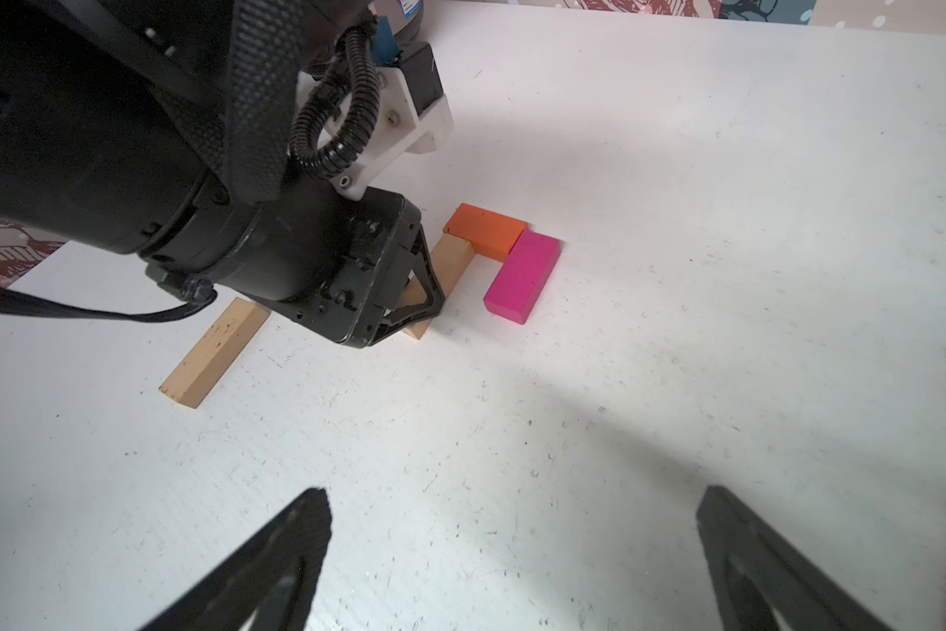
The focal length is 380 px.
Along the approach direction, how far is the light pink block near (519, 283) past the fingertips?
Roughly 16.2cm.

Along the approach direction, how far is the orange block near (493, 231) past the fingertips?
Roughly 20.3cm.

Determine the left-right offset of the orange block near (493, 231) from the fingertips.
1.8cm left.

